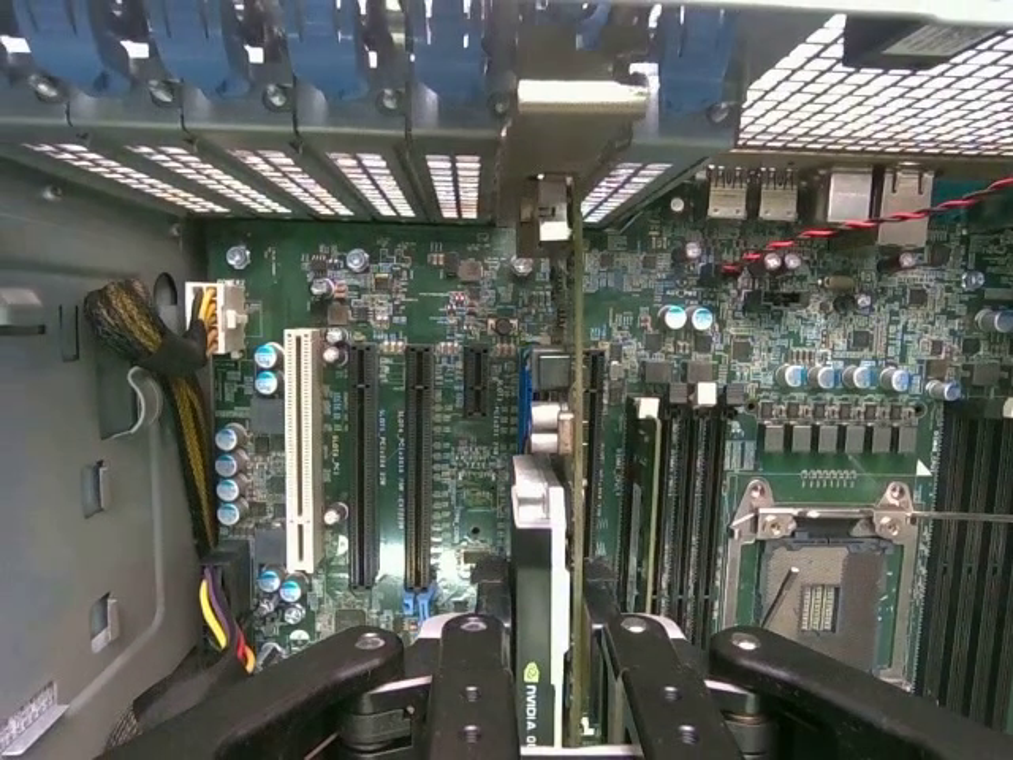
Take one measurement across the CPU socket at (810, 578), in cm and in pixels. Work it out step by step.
Actual size ~ 7.6 cm
Edge pixels: (725, 574), (912, 584)
Apparent size = sqrt((912 - 725)**2 + (584 - 574)**2) = 187 px
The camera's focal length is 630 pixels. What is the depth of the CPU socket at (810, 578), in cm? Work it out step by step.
Distance from the camera = focal length * actual size / apparent size = 630 * 7.6 / 187 = 25.6 cm
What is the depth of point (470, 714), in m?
0.080
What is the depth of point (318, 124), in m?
0.113
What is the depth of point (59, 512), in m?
0.155
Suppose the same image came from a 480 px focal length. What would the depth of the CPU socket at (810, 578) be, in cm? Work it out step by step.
Distance from the camera = focal length * actual size / apparent size = 480 * 7.6 / 187 = 19.5 cm
